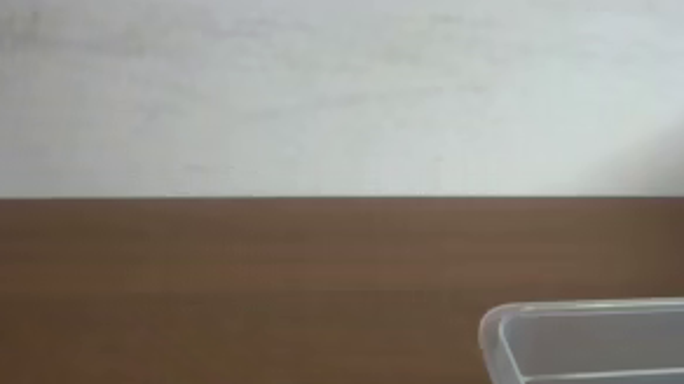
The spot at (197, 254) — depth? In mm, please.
539 millimetres
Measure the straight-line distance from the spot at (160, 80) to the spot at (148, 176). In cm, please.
7.6 centimetres
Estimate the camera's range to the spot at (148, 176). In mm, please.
618 millimetres
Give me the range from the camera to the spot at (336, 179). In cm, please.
63.1 centimetres
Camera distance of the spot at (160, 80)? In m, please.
0.592 metres
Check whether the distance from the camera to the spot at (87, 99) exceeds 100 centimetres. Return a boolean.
false
